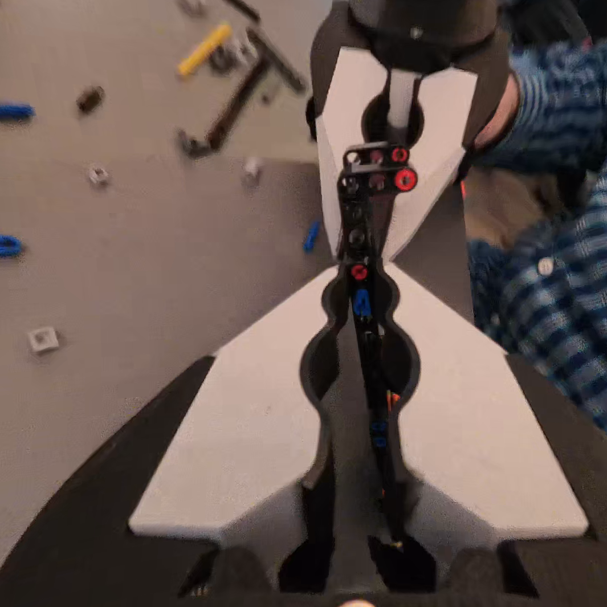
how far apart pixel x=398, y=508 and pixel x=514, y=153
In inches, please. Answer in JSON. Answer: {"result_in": 13.5}
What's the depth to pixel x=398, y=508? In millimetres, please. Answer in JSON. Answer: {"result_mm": 71}
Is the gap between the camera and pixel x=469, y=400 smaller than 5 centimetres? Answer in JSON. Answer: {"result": false}
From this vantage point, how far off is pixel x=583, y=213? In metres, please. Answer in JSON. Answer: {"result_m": 0.299}
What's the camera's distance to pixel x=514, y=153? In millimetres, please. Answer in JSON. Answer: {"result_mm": 341}
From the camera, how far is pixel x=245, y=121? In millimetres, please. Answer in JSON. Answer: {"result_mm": 302}
